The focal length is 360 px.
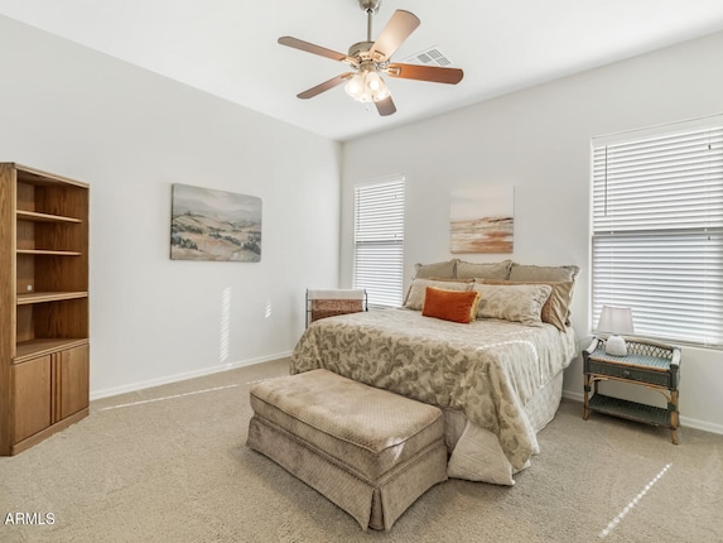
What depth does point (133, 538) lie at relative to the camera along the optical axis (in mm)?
1644

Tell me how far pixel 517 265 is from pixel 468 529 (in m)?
2.47

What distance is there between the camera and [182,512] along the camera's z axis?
1.82 m

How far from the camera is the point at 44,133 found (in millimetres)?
2978

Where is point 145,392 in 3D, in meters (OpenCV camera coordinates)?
(-2.02, 1.13, 3.45)

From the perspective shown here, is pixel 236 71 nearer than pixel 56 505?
No

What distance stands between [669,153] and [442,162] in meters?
2.14

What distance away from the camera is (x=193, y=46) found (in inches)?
121

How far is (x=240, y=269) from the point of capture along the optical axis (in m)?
4.31

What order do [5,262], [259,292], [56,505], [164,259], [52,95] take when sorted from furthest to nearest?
[259,292], [164,259], [52,95], [5,262], [56,505]

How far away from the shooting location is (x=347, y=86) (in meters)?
2.34

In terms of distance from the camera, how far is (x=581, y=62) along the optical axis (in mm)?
3173

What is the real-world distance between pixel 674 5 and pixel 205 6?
325cm

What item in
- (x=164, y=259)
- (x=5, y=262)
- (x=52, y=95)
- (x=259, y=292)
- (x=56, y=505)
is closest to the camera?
(x=56, y=505)

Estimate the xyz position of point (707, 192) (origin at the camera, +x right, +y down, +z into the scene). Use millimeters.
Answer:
(2713, -617, 2788)

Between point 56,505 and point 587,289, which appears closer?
point 56,505

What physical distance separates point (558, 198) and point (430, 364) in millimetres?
2328

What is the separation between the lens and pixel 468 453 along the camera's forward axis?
204 centimetres

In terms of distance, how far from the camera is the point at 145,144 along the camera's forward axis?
3531 millimetres

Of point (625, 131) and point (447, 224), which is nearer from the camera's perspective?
point (625, 131)

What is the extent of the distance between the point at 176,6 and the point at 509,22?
2.40m

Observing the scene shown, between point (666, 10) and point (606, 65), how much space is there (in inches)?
28.5

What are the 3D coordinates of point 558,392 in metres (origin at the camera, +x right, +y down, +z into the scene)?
(1.68, 1.03, 3.05)
